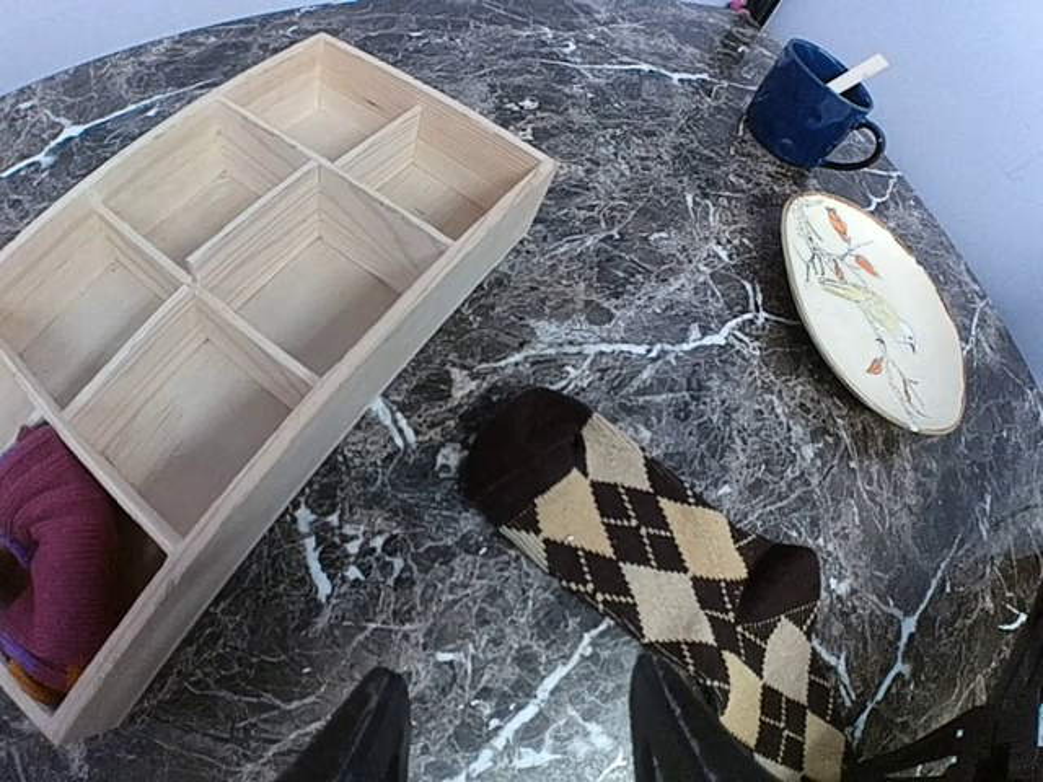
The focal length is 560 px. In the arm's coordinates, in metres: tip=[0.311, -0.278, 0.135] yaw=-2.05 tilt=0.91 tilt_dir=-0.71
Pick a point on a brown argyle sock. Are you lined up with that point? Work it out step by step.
Brown argyle sock: at (722, 598)
Going straight down, the gripper lands at: (429, 666)
Error right in the picture ≈ 0.132 m
Error up in the picture ≈ 0.023 m
Picture right, in the arm's axes = (cos(yaw), sin(yaw)) = (cos(-2.05), sin(-2.05)) = (-0.461, -0.887)
Picture up, in the arm's axes = (-sin(yaw), cos(yaw)) = (0.887, -0.461)
Move = error right * picture right + error up * picture up = 0.132 * (-0.461, -0.887) + 0.023 * (0.887, -0.461) = (-0.040, -0.128) m
New position = tip + move = (0.311, -0.278) + (-0.040, -0.128) = (0.271, -0.406) m
Distance to move = sqrt((-0.040)^2 + (-0.128)^2) = 0.134 m
Lined up (within 0.02 m)? 0.134 >= 0.02, so no
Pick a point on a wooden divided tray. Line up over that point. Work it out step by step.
Wooden divided tray: at (287, 248)
Going straight down, the gripper lands at: (429, 666)
Error right in the picture ≈ -0.077 m
Error up in the picture ≈ 0.174 m
Picture right, in the arm's axes = (cos(yaw), sin(yaw)) = (cos(-2.05), sin(-2.05)) = (-0.461, -0.887)
Picture up, in the arm's axes = (-sin(yaw), cos(yaw)) = (0.887, -0.461)
Move = error right * picture right + error up * picture up = -0.077 * (-0.461, -0.887) + 0.174 * (0.887, -0.461) = (0.190, -0.012) m
New position = tip + move = (0.311, -0.278) + (0.190, -0.012) = (0.501, -0.290) m
Distance to move = sqrt(0.190^2 + (-0.012)^2) = 0.190 m
Lined up before moving (within 0.02 m)? 0.190 >= 0.02, so no
